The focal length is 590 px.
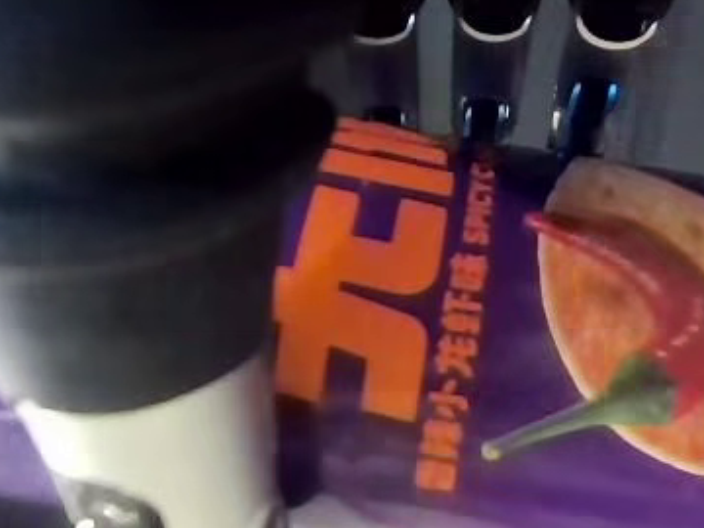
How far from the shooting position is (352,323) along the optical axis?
89 millimetres

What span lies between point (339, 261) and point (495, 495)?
4.2cm

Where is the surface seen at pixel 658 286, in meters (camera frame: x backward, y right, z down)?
(-0.089, 0.048, 0.004)

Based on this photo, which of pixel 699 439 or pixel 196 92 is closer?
pixel 196 92

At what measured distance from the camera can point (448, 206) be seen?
9.5 centimetres

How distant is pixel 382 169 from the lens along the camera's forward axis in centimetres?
9.8

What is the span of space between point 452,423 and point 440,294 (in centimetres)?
1.9

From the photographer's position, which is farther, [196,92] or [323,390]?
[323,390]

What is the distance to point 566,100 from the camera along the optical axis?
0.120 metres

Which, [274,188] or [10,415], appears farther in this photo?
[10,415]

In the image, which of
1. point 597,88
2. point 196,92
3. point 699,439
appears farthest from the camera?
point 597,88

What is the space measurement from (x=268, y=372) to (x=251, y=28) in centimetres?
3.9

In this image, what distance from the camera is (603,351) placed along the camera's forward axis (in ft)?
0.283

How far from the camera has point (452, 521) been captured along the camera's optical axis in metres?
0.085

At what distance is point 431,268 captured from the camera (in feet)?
0.300

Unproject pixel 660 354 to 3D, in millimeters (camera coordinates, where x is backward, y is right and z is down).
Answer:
(-86, 47, 14)

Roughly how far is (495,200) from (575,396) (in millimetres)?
33

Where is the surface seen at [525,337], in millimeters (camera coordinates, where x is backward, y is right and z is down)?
(-87, 26, 11)

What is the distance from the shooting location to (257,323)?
2.54 inches

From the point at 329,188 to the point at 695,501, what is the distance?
0.072m

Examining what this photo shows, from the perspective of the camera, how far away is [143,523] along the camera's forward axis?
0.234 ft

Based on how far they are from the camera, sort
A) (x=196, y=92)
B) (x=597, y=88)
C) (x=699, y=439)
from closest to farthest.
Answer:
(x=196, y=92)
(x=699, y=439)
(x=597, y=88)
